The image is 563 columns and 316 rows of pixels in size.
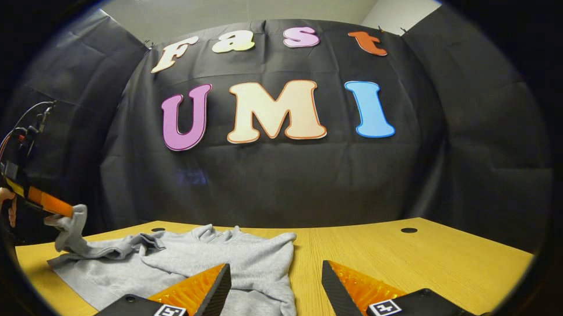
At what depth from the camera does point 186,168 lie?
2.353 feet

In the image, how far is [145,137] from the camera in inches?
29.93

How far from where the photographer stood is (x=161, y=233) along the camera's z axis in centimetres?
46.9

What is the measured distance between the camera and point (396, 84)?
67.7 cm

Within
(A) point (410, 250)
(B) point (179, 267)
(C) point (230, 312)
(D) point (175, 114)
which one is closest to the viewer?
(C) point (230, 312)

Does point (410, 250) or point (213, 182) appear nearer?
point (410, 250)

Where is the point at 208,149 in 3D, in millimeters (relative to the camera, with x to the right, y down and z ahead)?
(-286, -45, 708)

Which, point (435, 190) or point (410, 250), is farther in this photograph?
point (435, 190)

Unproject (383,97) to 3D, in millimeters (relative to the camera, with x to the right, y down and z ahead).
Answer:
(426, -306, 672)

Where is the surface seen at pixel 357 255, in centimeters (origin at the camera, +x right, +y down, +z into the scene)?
(17.1, 23.5, 33.5)

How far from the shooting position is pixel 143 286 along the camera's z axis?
15.0cm

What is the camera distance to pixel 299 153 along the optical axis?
26.19 inches

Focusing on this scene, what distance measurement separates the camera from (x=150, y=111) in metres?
0.770

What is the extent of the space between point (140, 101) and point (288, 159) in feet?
2.935

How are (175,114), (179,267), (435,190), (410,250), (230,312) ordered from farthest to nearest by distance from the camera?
(175,114)
(435,190)
(410,250)
(179,267)
(230,312)

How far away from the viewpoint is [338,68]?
71.8cm

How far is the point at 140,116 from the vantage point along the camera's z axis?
77.2 centimetres

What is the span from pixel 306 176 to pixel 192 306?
0.607m

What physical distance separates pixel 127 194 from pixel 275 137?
2.719 ft

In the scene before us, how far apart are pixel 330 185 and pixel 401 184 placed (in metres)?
0.291

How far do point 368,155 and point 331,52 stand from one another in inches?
22.95

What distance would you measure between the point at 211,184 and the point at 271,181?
0.243 metres

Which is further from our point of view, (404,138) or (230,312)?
(404,138)
